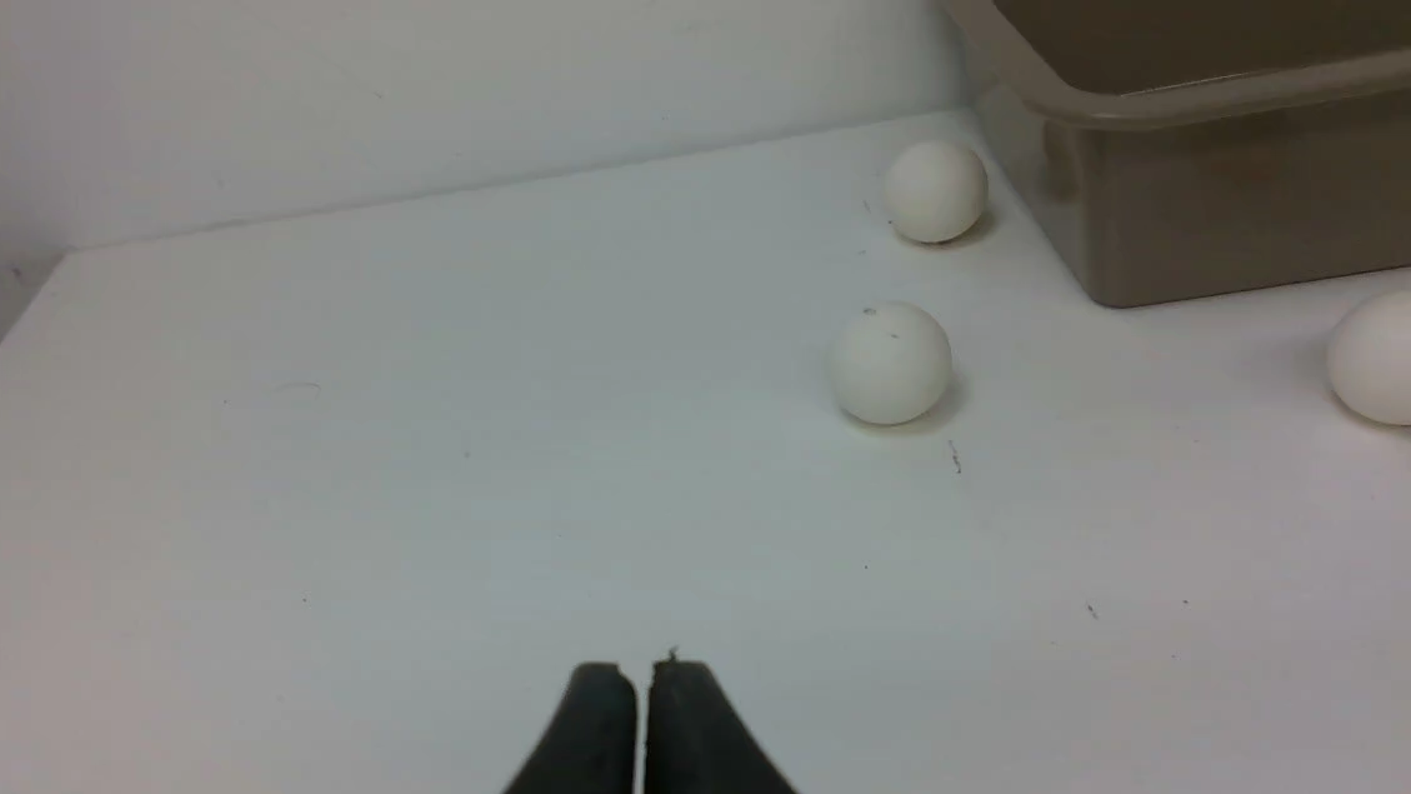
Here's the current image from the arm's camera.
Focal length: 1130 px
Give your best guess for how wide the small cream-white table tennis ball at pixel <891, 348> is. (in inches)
1.5 inches.

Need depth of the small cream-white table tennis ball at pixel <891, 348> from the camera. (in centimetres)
35.6 centimetres.

